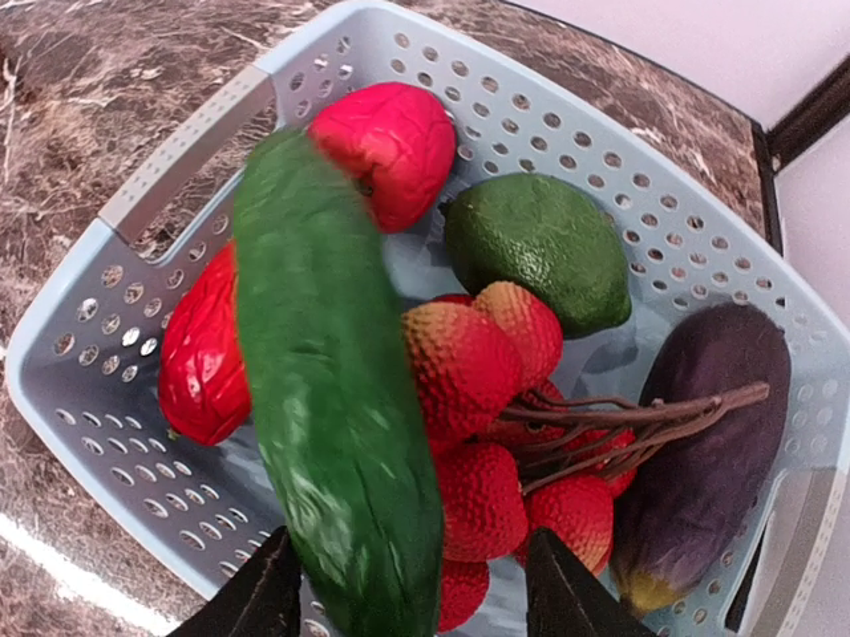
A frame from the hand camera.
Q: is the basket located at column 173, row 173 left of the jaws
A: Yes
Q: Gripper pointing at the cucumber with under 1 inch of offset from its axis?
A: No
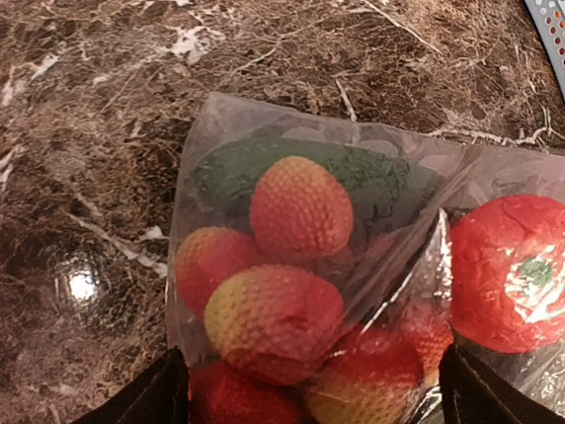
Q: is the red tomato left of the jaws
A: No
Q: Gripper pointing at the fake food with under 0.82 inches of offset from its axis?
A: No
